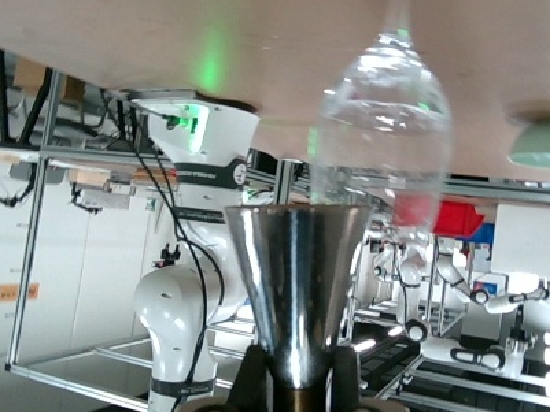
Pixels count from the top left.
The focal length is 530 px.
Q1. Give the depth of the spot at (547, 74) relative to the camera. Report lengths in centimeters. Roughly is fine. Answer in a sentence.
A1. The spot at (547, 74) sits about 54 cm away.

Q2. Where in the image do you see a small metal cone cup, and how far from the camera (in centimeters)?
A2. (298, 288), 13 cm

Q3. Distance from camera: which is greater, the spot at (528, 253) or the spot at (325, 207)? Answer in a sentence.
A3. That's the spot at (528, 253).

